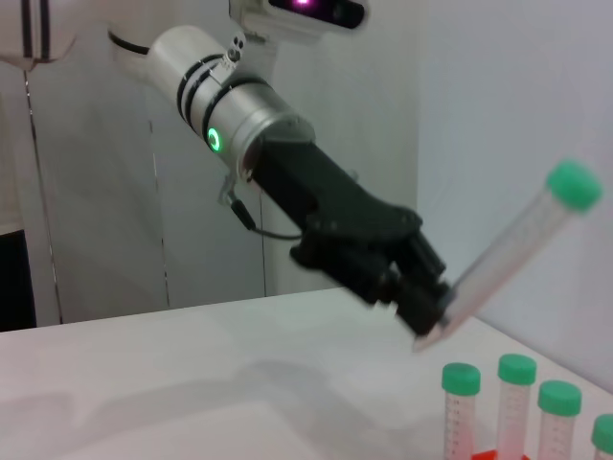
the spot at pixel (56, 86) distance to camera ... 68.1 in.
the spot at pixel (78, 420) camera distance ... 20.6 in.
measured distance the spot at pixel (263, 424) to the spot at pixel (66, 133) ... 59.9 in.
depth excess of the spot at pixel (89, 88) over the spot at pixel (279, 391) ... 46.6 in.
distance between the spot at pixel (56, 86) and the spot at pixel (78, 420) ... 57.3 in.
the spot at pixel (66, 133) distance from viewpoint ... 70.1 in.
